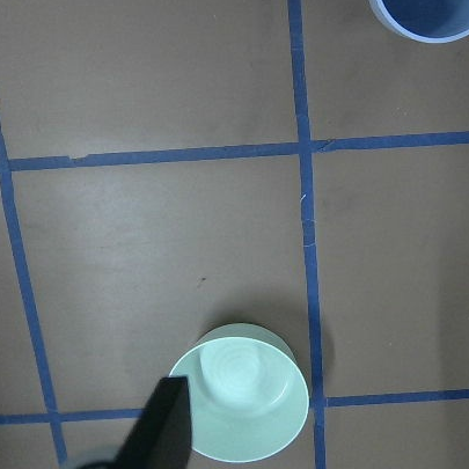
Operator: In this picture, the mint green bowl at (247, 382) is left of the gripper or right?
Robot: left
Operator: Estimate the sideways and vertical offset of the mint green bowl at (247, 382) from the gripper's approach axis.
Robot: left by 0.070 m / down by 0.150 m
